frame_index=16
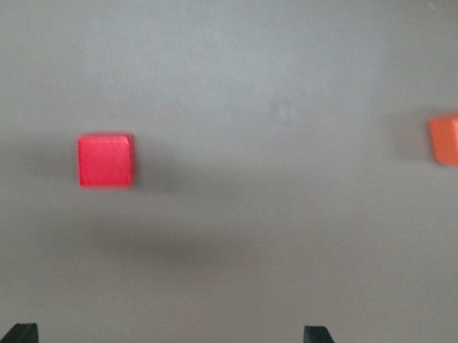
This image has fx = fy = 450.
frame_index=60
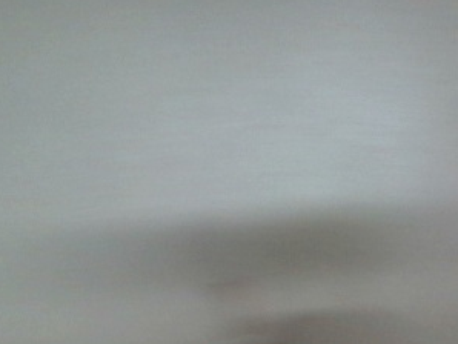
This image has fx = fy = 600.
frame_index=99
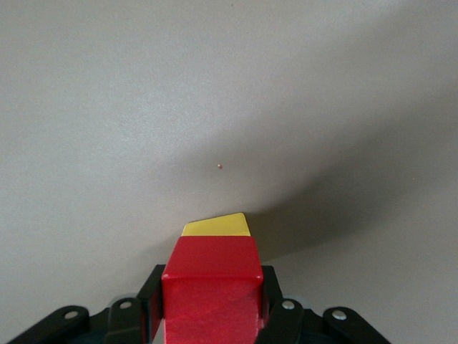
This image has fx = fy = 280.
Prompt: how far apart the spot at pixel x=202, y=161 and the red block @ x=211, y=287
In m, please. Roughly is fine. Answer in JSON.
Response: {"result_m": 0.11}

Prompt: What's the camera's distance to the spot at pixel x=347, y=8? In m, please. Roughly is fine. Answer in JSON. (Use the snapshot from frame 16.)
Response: {"result_m": 0.47}

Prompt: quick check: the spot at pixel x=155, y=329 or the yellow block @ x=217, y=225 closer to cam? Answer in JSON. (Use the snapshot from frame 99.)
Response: {"result": "spot at pixel x=155, y=329"}

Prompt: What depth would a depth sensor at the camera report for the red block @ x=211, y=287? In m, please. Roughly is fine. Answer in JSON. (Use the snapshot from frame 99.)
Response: {"result_m": 0.13}

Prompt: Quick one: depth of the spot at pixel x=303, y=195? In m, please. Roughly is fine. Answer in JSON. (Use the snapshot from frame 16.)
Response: {"result_m": 0.50}

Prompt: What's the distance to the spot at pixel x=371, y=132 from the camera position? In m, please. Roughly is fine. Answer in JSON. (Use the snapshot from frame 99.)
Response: {"result_m": 0.23}

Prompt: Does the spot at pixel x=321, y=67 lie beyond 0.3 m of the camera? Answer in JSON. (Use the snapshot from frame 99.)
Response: {"result": false}

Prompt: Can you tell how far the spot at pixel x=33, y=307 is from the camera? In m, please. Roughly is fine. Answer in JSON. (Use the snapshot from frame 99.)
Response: {"result_m": 0.23}

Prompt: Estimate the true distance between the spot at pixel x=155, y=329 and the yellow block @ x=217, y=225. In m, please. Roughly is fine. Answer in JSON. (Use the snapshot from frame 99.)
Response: {"result_m": 0.09}

